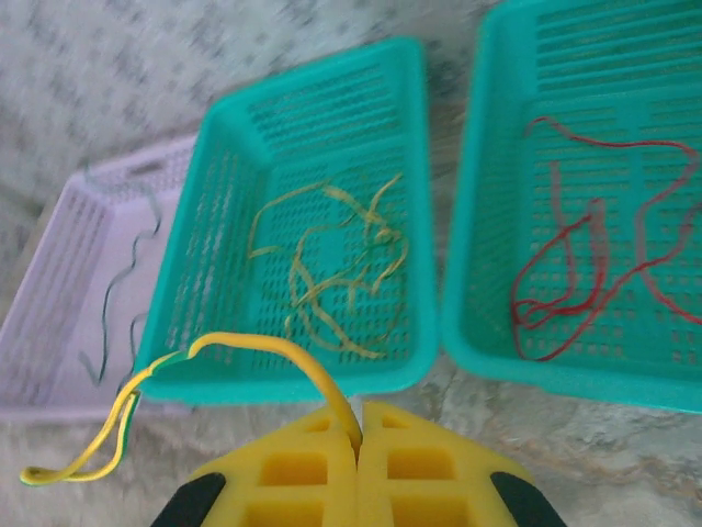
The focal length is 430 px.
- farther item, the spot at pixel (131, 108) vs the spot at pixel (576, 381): spot at pixel (131, 108)
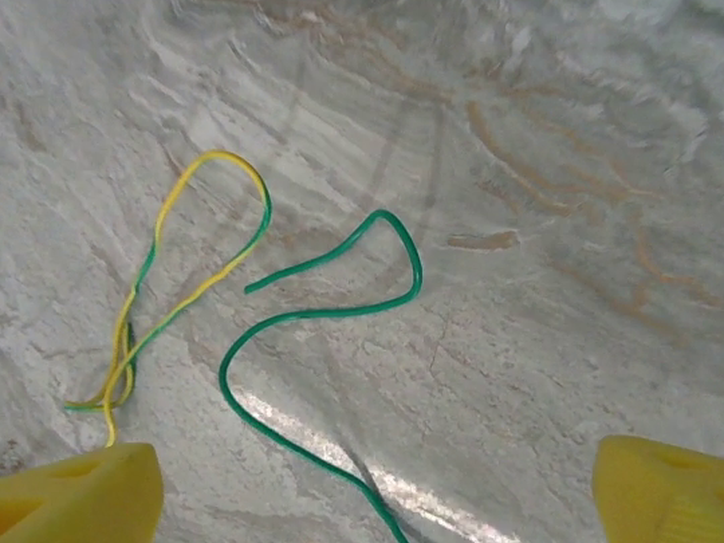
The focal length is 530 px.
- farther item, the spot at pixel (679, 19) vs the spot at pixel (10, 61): spot at pixel (10, 61)
